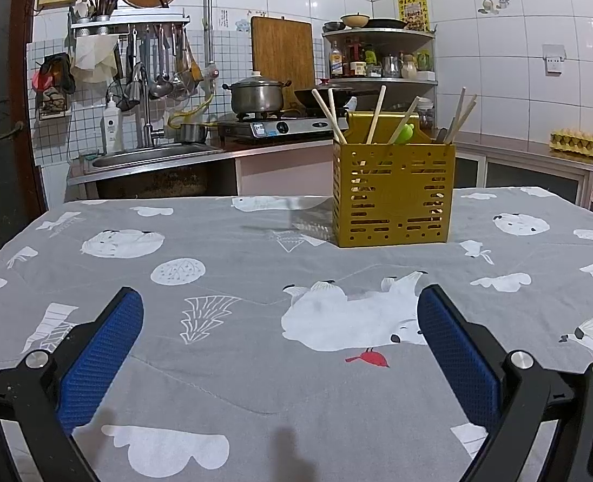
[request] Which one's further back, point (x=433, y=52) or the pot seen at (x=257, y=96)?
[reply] point (x=433, y=52)
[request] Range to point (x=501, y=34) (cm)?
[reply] 139.0
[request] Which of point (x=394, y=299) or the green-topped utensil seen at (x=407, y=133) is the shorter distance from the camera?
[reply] point (x=394, y=299)
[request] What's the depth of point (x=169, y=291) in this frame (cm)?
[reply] 31.8
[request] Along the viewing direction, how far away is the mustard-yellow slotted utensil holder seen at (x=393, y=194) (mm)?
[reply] 395
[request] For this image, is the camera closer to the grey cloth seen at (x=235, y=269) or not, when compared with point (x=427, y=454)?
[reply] Nope
